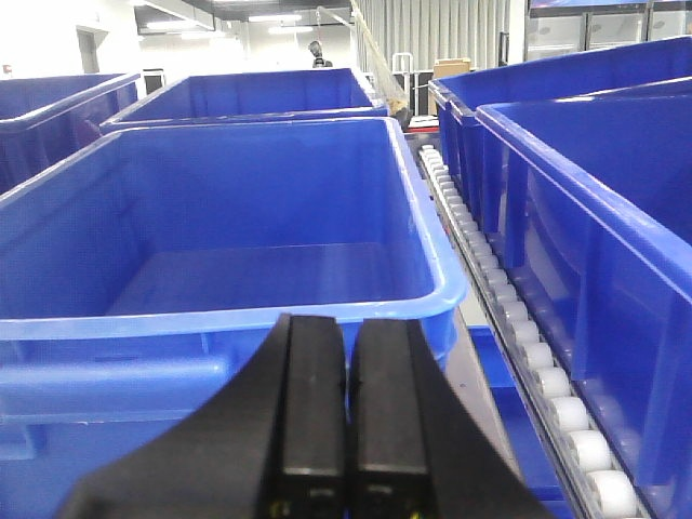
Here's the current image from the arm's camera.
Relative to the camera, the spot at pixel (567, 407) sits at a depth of 41.6 centimetres.
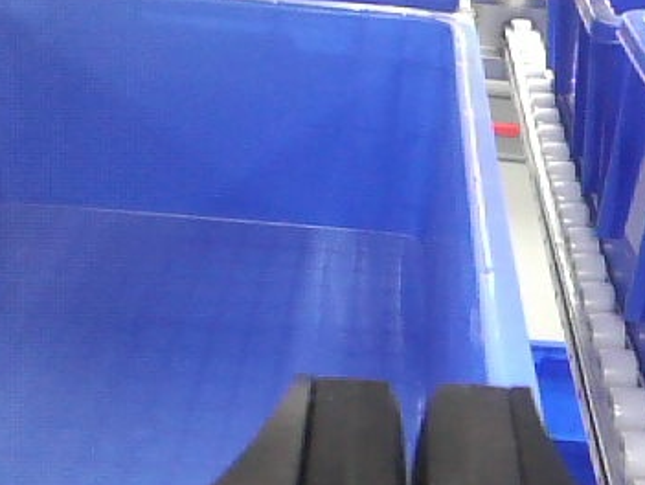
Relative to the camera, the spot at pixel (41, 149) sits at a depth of 60.6 centimetres.
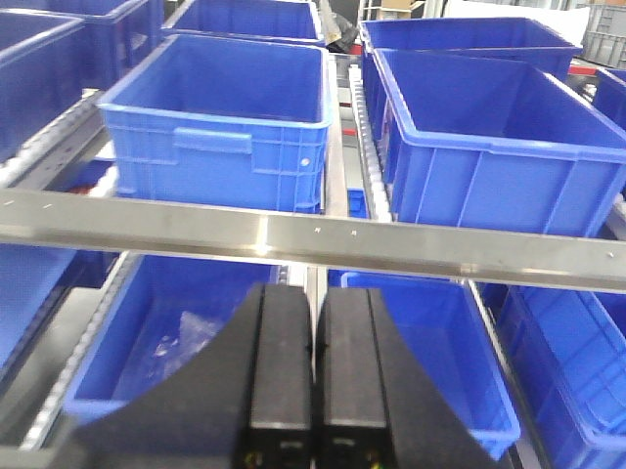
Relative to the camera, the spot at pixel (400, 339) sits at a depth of 9.8 centimetres.
